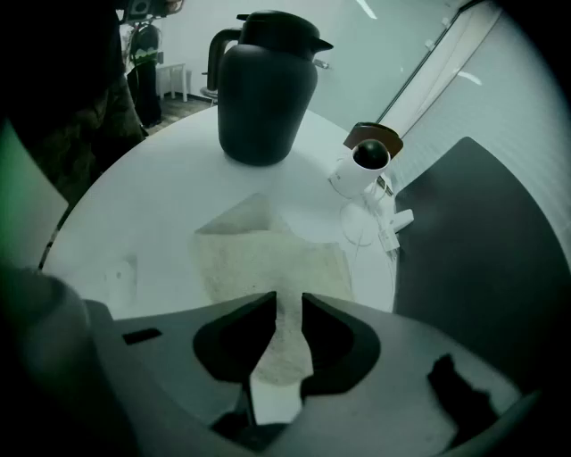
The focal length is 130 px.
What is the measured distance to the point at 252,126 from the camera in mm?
151

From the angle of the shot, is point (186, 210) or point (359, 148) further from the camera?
point (359, 148)

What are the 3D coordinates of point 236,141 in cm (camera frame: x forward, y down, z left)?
(17.2, -12.7, 7.4)

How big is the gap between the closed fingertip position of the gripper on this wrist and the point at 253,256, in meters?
0.065

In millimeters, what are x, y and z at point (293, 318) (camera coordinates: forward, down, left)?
(144, 110, -8)

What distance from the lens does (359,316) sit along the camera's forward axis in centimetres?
6.4

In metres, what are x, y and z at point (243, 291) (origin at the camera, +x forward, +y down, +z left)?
(0.140, 0.073, 0.050)

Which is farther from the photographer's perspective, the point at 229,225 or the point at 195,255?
the point at 229,225

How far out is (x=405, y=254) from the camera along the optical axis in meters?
0.199

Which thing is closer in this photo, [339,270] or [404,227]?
[339,270]

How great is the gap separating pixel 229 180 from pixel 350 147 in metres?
0.395

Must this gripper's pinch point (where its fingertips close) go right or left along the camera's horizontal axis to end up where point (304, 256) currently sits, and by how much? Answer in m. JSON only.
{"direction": "right", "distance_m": 0.031}

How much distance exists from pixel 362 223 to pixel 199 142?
0.347m

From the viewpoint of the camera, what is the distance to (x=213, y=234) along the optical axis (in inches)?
6.06

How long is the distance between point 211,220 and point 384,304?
297 millimetres

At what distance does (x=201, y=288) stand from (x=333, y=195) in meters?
0.254

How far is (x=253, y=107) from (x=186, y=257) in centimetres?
19.6

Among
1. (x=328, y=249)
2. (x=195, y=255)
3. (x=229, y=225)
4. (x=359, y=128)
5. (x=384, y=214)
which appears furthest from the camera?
(x=359, y=128)

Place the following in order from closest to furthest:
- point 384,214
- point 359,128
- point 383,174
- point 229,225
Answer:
point 229,225
point 384,214
point 359,128
point 383,174

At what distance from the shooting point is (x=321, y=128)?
0.379 m

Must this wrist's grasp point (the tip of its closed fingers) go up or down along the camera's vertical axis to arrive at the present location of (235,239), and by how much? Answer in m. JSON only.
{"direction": "up", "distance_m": 0.038}

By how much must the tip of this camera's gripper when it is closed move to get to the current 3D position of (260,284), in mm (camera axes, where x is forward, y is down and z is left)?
(43, 14, 25)

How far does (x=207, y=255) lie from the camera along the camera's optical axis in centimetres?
14.2

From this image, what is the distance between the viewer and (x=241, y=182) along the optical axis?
0.640 feet

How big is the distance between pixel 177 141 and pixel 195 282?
0.841 ft

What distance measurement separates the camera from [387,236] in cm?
22.2

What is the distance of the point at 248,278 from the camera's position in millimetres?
147
